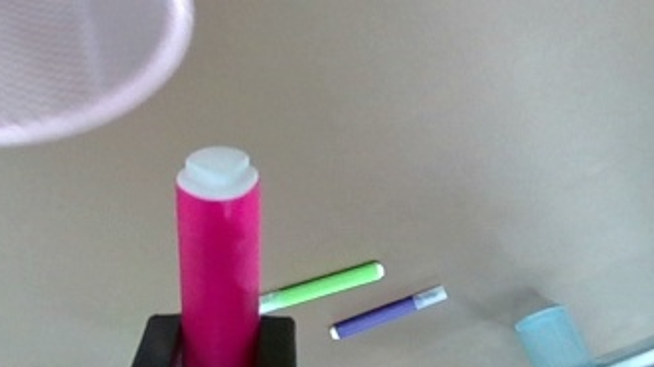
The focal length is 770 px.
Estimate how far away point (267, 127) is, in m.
0.453
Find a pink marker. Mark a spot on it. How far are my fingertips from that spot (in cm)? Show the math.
Where the fingertips would meet: pixel (218, 360), depth: about 16.4 cm
Pink marker: pixel (218, 182), depth: about 13.4 cm
Forward = object depth - fingertip depth = 13.4 - 16.4 = -3.0 cm
Right of the fingertips: about 0.2 cm
Down from the fingertips: about -4.3 cm
Straight-line distance = sqrt(forward^2 + right^2 + down^2) = sqrt((-3.0)^2 + 0.2^2 + (-4.3)^2) = 5.2 cm
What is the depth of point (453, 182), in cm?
60.6
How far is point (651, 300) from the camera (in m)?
1.290
